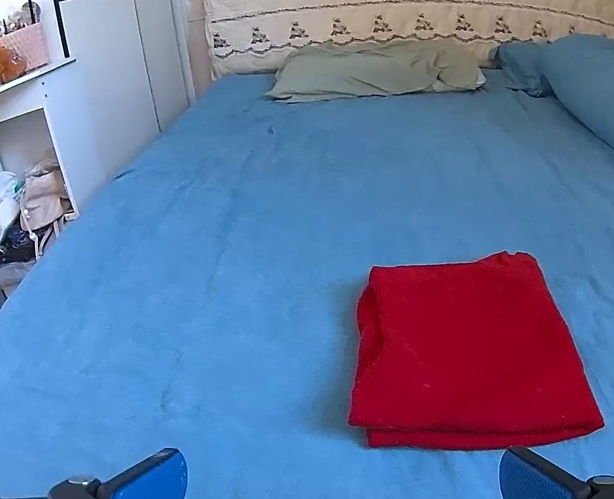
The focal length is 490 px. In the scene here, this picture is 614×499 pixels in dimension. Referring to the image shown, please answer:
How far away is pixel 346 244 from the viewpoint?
25.53 inches

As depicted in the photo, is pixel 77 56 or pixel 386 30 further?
pixel 386 30

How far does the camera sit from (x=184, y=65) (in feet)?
5.942

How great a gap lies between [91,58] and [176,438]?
3.837 feet

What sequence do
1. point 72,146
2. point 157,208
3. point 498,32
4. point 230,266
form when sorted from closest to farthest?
point 230,266, point 157,208, point 72,146, point 498,32

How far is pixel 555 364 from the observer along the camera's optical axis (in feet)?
1.287

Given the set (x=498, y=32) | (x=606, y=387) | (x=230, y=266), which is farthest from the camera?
(x=498, y=32)

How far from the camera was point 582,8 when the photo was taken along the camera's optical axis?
4.680 feet

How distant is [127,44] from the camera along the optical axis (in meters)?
1.374

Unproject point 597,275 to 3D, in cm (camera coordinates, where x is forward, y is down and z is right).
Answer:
(52.7, 1.9, 36.3)

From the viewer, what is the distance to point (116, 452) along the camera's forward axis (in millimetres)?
383

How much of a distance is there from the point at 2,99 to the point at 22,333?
27.90 inches

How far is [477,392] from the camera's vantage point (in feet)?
1.255

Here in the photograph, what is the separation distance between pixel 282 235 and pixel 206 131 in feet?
2.035

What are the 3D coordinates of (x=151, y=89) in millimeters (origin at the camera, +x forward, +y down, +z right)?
(1538, -562, -534)

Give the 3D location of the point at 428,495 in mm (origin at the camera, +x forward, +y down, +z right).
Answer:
(313, 180, 89)

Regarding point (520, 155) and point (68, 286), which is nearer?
point (68, 286)

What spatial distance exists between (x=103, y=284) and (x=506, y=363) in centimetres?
53.3

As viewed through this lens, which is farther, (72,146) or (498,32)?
(498,32)

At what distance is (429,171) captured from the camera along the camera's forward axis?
33.21 inches

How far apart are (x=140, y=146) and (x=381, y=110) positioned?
0.757m

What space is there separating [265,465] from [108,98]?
4.053 feet

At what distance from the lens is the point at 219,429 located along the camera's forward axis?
0.395 metres
